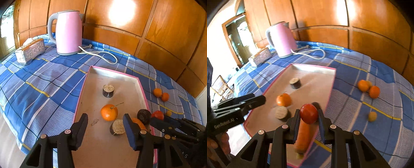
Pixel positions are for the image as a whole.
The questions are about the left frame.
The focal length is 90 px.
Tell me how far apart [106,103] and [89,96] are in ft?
0.161

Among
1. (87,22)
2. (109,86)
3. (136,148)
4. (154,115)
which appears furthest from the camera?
(87,22)

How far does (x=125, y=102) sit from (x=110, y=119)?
0.302 feet

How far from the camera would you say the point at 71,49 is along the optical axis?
0.387 meters

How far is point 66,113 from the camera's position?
18.9cm

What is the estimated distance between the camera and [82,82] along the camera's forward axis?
0.273 m

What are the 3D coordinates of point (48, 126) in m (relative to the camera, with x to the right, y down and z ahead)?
(-0.128, 0.094, 0.149)

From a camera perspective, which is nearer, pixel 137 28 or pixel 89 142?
pixel 89 142

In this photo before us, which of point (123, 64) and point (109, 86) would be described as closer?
point (109, 86)

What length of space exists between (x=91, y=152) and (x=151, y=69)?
0.491 m

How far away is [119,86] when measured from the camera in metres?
0.294

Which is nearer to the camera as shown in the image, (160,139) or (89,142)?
(160,139)

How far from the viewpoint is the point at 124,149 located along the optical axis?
0.142 m

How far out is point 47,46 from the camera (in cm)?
47.5

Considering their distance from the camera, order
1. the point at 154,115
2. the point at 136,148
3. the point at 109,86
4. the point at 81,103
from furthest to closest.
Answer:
the point at 109,86
the point at 81,103
the point at 154,115
the point at 136,148

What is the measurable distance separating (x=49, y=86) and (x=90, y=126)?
17.7 cm

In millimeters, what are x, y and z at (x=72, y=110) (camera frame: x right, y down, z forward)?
(-77, 67, 198)

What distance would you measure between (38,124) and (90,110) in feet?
0.458

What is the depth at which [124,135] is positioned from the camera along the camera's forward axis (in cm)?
17.0

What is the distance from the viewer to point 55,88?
23.1 cm

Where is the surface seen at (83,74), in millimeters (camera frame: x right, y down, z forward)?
(-74, -37, 304)

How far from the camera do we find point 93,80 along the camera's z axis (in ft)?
0.932

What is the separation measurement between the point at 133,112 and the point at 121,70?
0.208 meters
